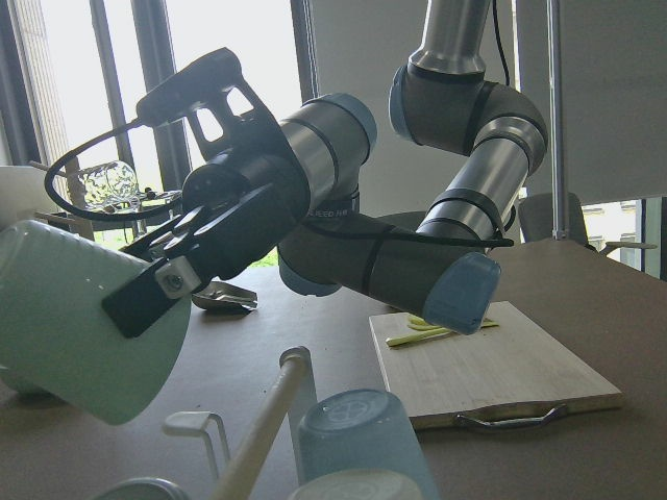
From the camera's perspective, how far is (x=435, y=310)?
1.204ft

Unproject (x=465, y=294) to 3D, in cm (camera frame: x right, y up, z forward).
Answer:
(9.6, -3.0, 35.5)

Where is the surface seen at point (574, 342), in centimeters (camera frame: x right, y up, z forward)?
(33.2, -12.3, 66.9)

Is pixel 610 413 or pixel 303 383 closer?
pixel 303 383

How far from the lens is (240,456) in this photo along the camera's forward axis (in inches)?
7.80

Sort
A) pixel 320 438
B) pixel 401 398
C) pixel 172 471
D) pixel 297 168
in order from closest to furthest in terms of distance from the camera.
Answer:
pixel 320 438
pixel 297 168
pixel 172 471
pixel 401 398

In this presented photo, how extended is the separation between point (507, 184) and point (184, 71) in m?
0.34

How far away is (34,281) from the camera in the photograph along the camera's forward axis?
189mm

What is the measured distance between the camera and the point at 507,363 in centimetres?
59.4

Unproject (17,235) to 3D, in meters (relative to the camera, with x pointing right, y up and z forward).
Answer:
(-0.129, 0.007, 0.196)

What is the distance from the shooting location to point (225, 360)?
74.5 centimetres

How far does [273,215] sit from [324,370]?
0.47m

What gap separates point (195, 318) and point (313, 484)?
0.82 m

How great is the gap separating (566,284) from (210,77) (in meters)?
0.83

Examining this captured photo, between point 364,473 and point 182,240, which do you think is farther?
point 182,240

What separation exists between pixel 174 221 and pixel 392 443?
18.7cm

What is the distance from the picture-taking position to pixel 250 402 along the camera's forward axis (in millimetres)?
606

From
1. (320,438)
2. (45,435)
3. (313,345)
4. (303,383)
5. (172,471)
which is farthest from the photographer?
(313,345)

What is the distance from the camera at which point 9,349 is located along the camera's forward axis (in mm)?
187

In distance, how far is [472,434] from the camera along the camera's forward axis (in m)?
0.48

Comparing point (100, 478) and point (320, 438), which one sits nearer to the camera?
point (320, 438)

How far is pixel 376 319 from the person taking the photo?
0.81 m

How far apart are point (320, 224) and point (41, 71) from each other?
9.991 feet
